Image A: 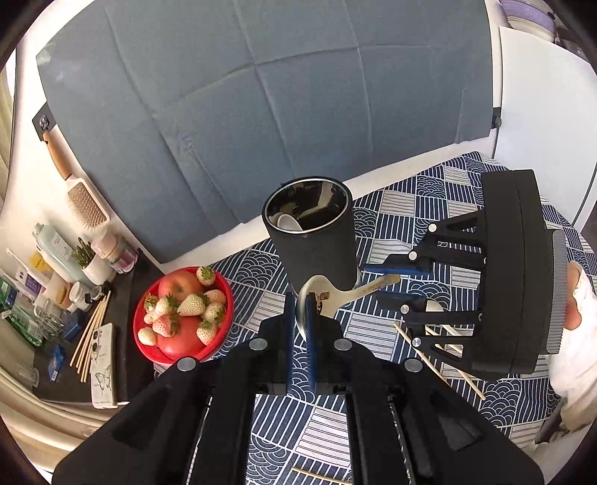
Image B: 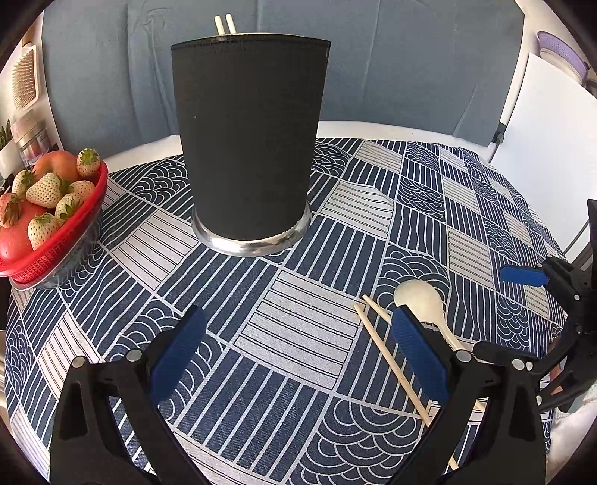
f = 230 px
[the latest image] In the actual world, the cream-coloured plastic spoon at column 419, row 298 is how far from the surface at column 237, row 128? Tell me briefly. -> It comes to 174 mm.
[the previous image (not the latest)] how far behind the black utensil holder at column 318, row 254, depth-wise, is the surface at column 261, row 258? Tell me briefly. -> Depth difference is 179 mm.
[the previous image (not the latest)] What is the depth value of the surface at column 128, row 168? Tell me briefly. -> Somewhere near 327 mm.
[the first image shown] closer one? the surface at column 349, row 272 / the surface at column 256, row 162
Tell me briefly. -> Closer: the surface at column 349, row 272
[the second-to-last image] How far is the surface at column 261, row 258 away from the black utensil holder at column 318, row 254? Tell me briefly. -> About 202 mm, straight-line.
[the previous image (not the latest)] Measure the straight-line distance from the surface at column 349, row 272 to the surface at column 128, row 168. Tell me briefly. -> Just about 426 mm.
